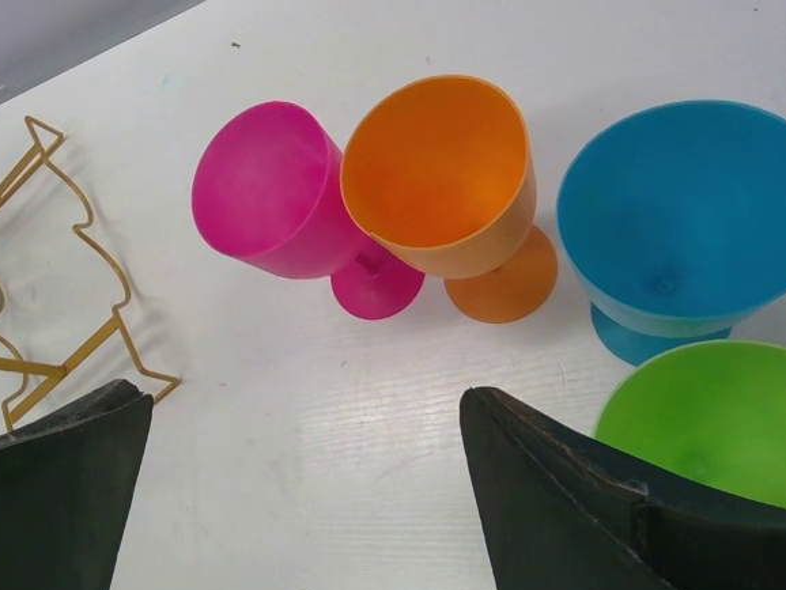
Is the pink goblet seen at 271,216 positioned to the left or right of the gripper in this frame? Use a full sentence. To reach the pink goblet seen at 271,216, the hand has to go left.
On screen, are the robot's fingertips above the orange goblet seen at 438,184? No.
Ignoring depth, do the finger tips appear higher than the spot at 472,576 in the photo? Yes.
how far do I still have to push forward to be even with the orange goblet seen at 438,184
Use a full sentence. Measured along the approach axis, the fingertips are short of the orange goblet seen at 438,184 by 17.9 centimetres.
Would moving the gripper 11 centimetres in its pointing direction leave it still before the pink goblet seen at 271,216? Yes
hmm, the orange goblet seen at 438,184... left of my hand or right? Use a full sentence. Measured against the claw, the orange goblet seen at 438,184 lies right.
